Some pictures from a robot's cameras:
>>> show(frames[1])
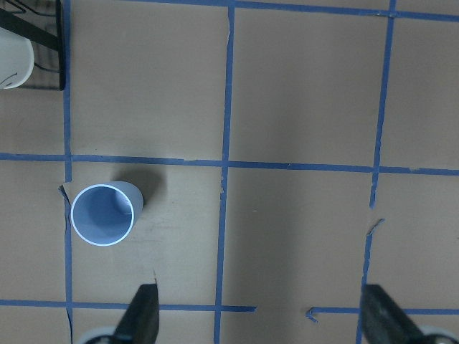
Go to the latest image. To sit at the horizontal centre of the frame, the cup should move right.
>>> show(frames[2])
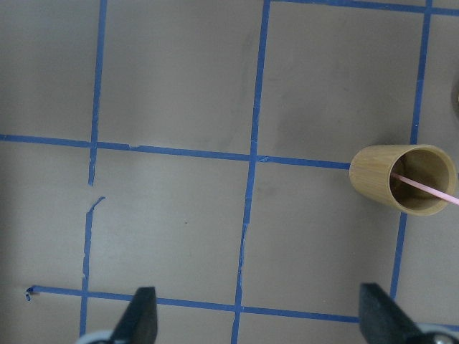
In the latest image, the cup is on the right.
